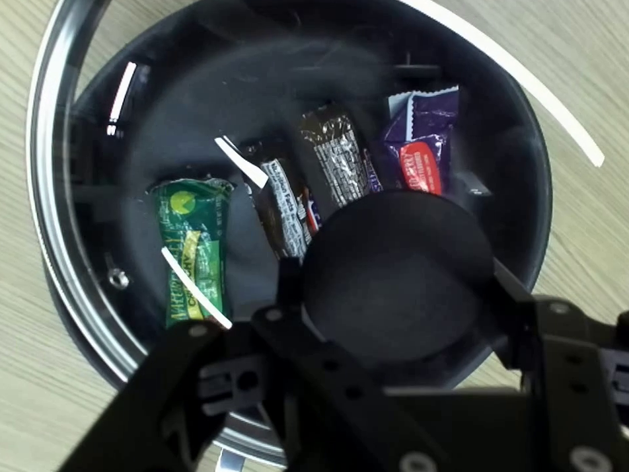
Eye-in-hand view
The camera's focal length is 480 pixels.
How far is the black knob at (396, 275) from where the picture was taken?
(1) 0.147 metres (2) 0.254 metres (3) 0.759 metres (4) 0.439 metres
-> (1)
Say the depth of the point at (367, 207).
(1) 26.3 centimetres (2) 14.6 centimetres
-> (2)
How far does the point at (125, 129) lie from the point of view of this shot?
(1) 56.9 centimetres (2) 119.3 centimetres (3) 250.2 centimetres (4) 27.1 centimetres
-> (4)
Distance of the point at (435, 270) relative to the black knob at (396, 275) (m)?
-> 0.012 metres
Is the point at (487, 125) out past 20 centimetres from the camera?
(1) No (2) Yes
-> (2)
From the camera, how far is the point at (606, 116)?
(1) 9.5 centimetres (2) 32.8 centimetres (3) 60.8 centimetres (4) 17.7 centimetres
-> (2)
